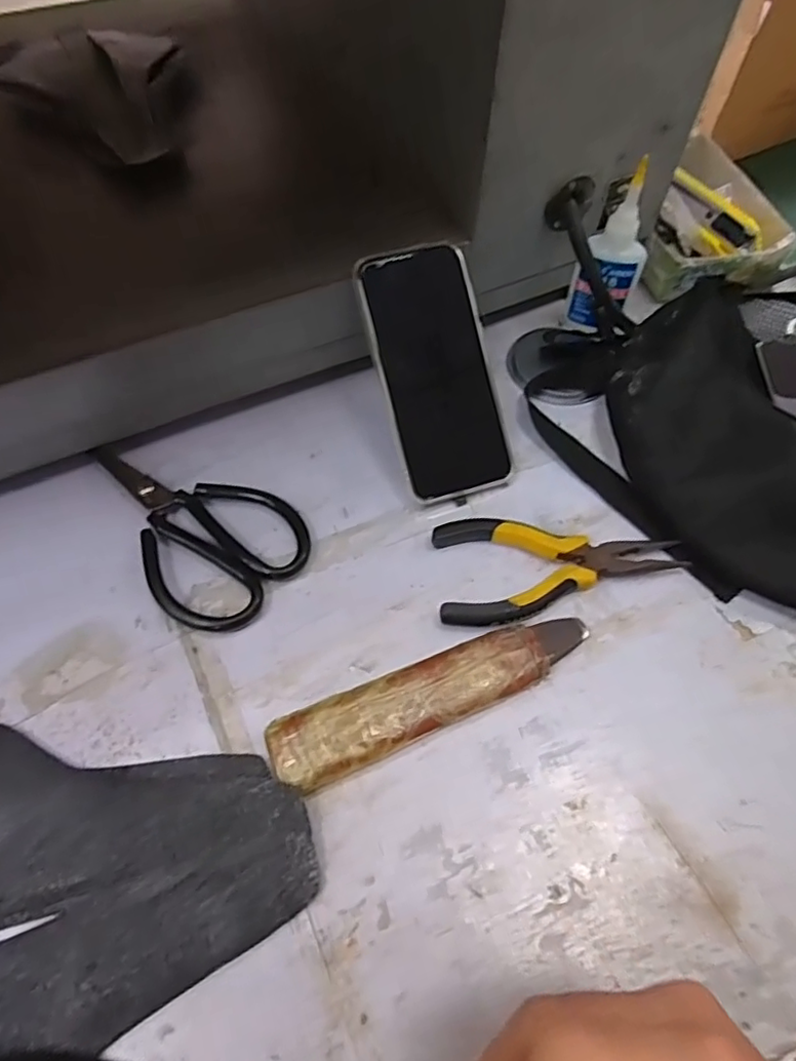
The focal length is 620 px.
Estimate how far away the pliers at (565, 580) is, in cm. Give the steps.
Opposite edges: (431, 535), (687, 566)
Actual span parallel to the image plane ≈ 16.1 cm
Apparent span = √((687 − 431)² + (566 − 535)²) = 258 px
Distance = focal length × actual span / apparent span = 620 × 16.1 / 258 = 38.7 cm
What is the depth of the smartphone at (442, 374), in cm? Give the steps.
Opposite edges: (406, 251), (462, 497)
Actual span parallel to the image plane ≈ 17.0 cm
Apparent span = √((462 − 406)² + (497 − 251)²) = 252 px
Distance = focal length × actual span / apparent span = 620 × 17.0 / 252 = 41.8 cm
